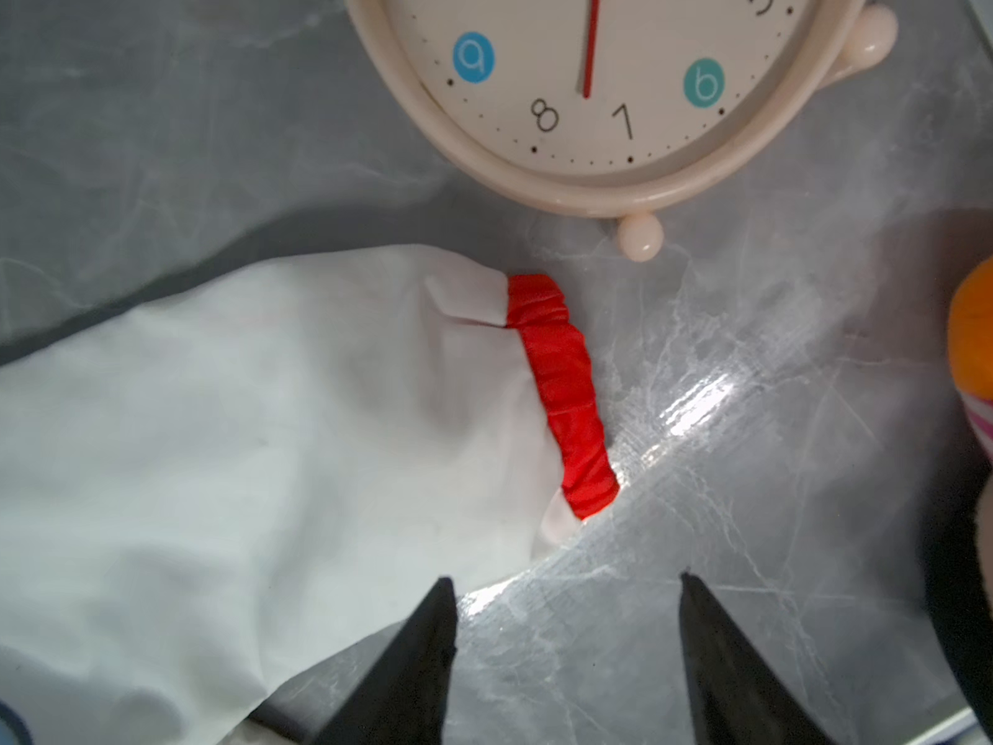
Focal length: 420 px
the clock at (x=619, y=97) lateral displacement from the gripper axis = right by 1.7cm
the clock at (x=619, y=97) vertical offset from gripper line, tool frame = up by 9.7cm
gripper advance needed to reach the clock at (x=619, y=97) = 6.0cm
